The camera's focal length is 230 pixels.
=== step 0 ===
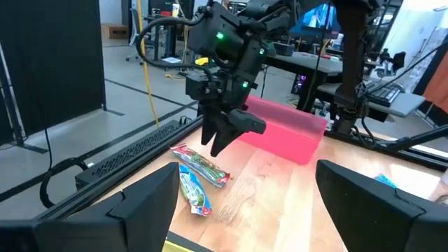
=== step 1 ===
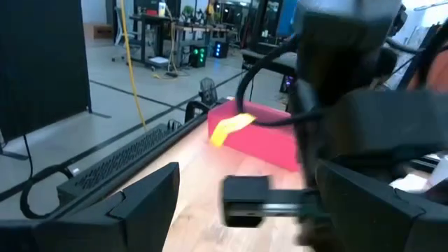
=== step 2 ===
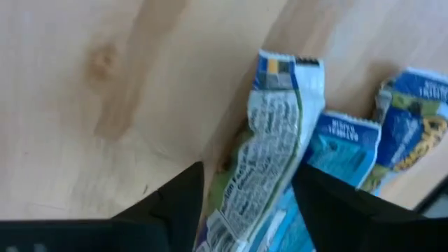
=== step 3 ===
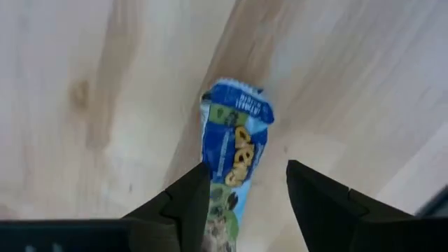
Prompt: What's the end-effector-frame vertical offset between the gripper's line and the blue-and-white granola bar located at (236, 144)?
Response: Go 0.5 inches up.

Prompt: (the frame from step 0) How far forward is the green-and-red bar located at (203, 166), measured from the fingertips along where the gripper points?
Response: 10.9 inches along the approach axis.

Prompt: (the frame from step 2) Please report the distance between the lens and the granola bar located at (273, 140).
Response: That's 3.5 inches.

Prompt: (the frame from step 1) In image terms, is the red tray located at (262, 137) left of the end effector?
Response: No.

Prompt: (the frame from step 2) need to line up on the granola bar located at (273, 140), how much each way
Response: 0.3 inches right and 0.8 inches up to line up with the granola bar located at (273, 140).

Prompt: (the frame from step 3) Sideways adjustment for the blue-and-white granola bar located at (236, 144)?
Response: About 0.2 inches left, I think.

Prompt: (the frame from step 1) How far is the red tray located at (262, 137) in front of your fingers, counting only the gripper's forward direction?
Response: Something like 14.8 inches.

